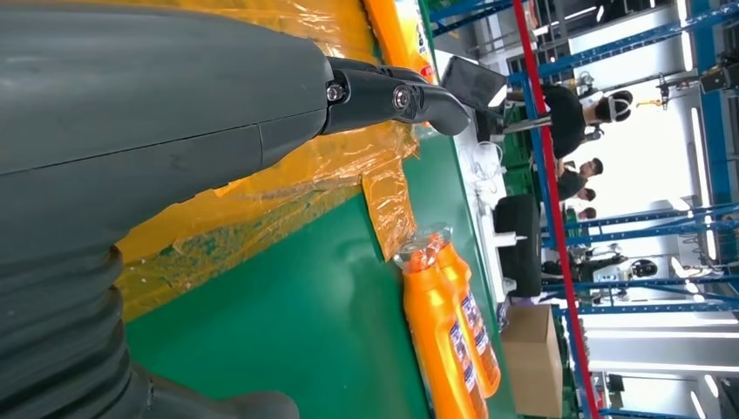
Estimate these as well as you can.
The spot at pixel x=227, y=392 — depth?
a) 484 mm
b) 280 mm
b

